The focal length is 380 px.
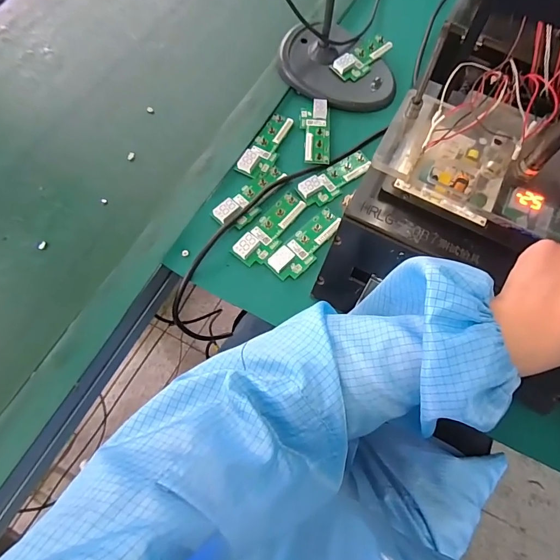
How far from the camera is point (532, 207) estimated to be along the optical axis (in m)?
0.316

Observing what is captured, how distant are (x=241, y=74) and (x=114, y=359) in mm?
413

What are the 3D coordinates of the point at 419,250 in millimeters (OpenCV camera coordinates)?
(126, -27, 331)

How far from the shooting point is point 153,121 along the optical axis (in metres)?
0.495

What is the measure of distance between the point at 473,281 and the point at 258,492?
0.186m

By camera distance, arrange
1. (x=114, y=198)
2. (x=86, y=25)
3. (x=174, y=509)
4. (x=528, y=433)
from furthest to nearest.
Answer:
(x=86, y=25)
(x=114, y=198)
(x=528, y=433)
(x=174, y=509)

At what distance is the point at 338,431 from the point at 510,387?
0.383 ft

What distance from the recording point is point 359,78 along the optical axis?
49.3 cm

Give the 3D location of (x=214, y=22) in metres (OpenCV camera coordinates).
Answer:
(-0.095, -0.381, 0.559)

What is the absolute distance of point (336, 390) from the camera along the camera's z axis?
10.40 inches

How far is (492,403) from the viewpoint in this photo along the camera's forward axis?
0.234 metres

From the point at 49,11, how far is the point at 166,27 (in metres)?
0.176

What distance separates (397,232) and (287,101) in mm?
265

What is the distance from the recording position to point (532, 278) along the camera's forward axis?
248 millimetres

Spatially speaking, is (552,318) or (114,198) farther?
(114,198)

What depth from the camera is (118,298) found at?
40.5 cm

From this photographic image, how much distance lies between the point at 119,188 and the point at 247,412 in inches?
12.67

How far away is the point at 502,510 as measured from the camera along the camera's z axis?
3.263 ft

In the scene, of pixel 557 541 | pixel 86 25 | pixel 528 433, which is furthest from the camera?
pixel 557 541

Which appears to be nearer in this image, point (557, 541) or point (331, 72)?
point (331, 72)

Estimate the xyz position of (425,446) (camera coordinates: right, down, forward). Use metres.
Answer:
(0.196, 0.221, 0.502)

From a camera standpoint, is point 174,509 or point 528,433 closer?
point 174,509

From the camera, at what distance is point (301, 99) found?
493mm
